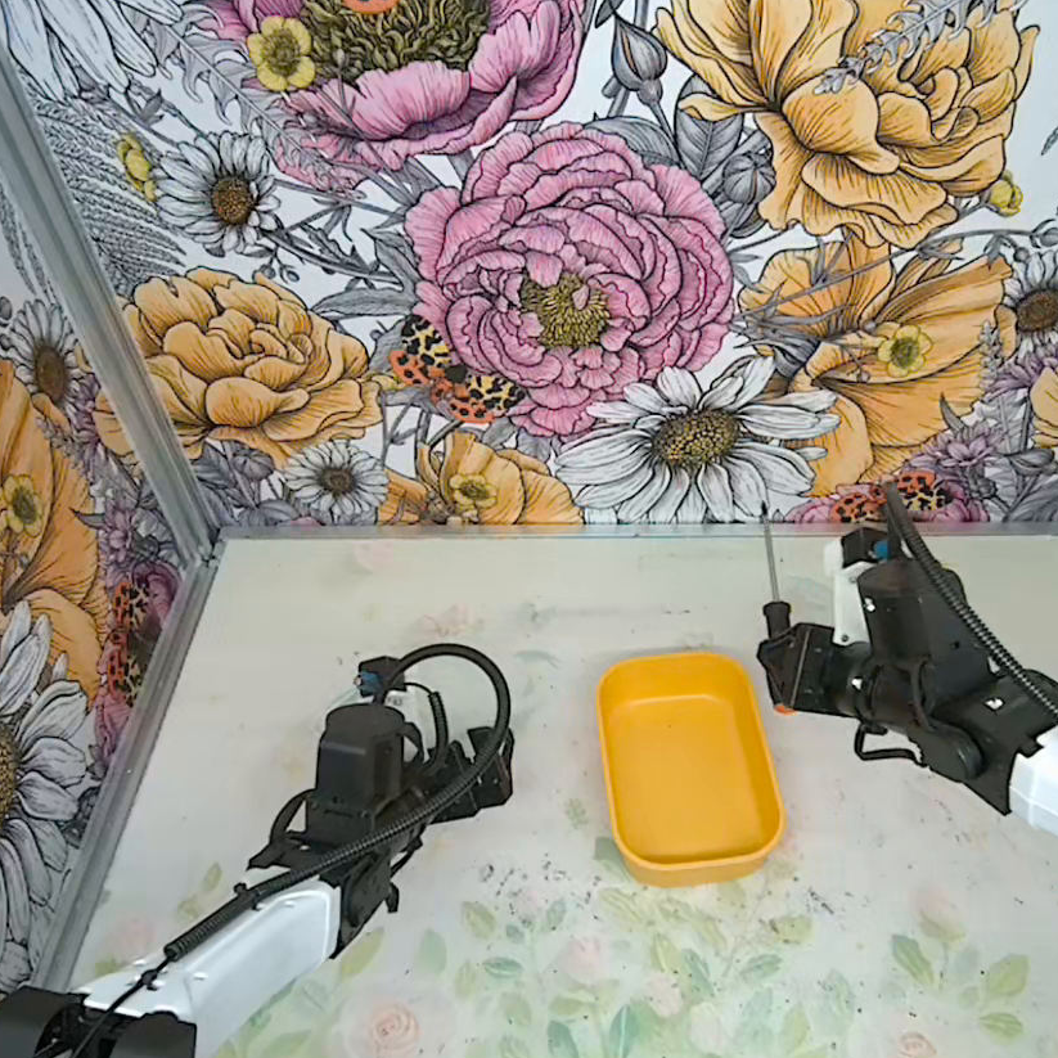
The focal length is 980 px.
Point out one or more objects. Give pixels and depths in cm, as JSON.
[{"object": "yellow plastic bin", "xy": [689, 774], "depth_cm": 99.7}]
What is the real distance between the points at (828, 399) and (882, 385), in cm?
6.2
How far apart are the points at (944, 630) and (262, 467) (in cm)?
89.5
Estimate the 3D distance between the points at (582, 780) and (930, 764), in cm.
46.3
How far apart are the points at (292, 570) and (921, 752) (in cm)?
84.2
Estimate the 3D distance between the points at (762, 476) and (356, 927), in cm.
76.3
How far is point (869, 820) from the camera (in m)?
0.981
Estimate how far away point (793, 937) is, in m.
0.905
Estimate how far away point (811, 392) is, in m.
1.124
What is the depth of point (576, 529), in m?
1.285
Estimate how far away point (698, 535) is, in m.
1.286
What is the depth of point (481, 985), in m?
0.875
